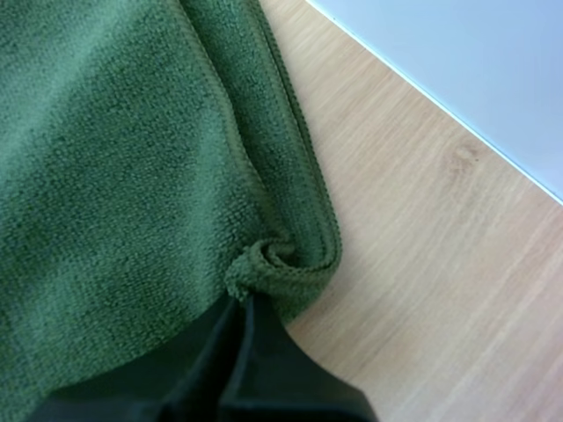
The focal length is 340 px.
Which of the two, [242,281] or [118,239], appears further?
[118,239]

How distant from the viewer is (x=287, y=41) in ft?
0.503

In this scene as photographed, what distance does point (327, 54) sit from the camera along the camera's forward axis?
0.496ft

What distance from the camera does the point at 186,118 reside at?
139 millimetres

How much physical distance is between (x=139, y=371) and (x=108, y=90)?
0.398 feet

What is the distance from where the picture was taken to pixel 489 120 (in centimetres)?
14.1

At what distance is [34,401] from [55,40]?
14.8 centimetres

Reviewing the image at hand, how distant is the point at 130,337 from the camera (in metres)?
0.124

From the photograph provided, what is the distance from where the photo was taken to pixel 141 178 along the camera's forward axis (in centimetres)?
13.7

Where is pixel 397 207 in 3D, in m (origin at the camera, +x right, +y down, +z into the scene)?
(0.045, -0.002, 0.136)

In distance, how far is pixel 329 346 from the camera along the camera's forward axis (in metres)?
0.128

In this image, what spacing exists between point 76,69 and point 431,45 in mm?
152

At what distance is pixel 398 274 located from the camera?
0.132 meters

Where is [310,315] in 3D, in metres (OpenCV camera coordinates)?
(0.010, 0.039, 0.131)

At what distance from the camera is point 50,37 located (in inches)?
5.93

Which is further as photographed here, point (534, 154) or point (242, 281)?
point (534, 154)

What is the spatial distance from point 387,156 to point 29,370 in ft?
0.521

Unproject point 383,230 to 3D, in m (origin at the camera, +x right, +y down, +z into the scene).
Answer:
(0.039, 0.007, 0.135)

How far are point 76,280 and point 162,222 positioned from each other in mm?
39
